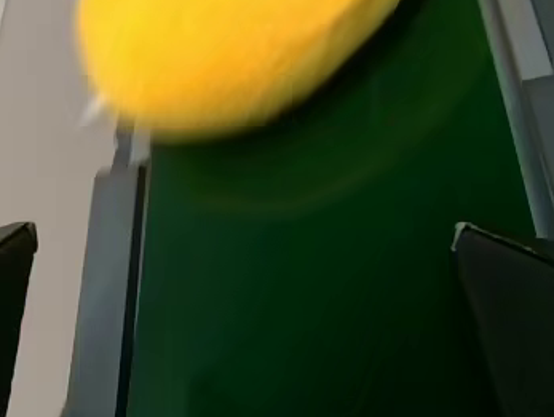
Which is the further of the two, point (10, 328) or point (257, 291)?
point (257, 291)

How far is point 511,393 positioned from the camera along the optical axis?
89mm

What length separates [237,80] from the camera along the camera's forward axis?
11.6 centimetres

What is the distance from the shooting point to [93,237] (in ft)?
0.440

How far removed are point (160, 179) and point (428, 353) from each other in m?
0.061

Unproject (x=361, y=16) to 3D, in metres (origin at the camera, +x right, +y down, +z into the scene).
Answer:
(0.015, -0.036, 0.120)

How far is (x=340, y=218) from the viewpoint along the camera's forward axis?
0.114m

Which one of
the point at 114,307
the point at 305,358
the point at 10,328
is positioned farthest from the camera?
the point at 114,307

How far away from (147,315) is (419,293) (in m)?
0.051

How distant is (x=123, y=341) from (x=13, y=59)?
218 mm

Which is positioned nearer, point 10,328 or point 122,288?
point 10,328

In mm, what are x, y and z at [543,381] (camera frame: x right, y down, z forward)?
(33, 21, 82)

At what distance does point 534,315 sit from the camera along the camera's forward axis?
0.279ft

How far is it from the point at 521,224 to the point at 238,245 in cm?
4.7

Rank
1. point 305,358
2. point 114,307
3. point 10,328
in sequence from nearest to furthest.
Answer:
1. point 10,328
2. point 305,358
3. point 114,307

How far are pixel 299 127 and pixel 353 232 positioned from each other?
2.6cm

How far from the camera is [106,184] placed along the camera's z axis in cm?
14.4

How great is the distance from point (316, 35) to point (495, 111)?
35 millimetres

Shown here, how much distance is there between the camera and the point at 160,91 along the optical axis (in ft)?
0.383

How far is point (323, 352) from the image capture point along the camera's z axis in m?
0.105

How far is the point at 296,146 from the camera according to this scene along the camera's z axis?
0.122 m

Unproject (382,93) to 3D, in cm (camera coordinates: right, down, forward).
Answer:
(2.0, -2.2, 12.4)
